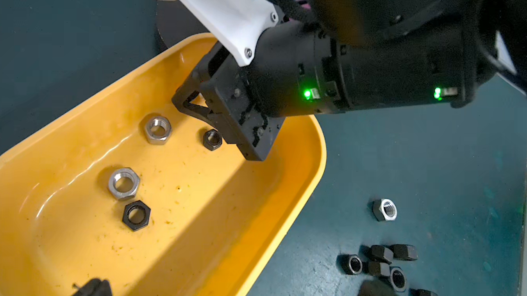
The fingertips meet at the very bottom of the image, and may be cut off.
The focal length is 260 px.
1. For alignment with the black nut at pixel (136, 215), what lateral step should the arm take? Report lengths in millimetres.
Approximately 83 mm to the left.
2. Moving forward 50 mm along where it's aimed, does the hand stay short of the black nut at pixel (136, 215)? (Y/N)
Y
